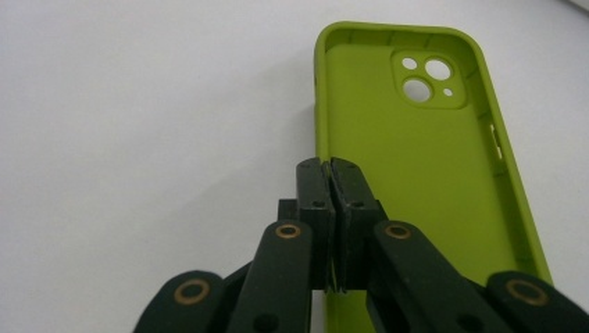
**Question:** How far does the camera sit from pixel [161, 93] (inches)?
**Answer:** Looks like 6.7in.

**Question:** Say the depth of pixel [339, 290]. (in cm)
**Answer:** 8.4cm or so.

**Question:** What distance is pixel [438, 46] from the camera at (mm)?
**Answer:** It's about 135mm away.

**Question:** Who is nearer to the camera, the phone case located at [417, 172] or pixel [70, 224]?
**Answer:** It's the phone case located at [417, 172].

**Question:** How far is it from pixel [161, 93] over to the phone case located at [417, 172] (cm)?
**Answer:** Looks like 14.1cm.

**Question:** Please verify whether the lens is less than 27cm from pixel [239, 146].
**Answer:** yep

